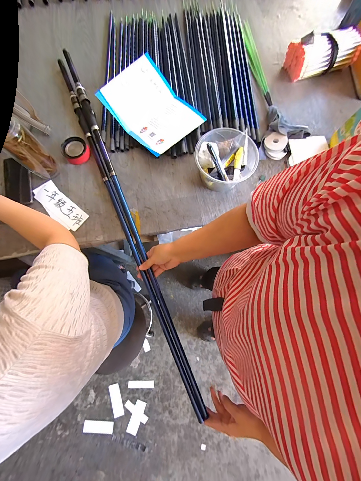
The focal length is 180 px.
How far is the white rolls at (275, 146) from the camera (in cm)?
58.0
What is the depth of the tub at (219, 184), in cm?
51.9
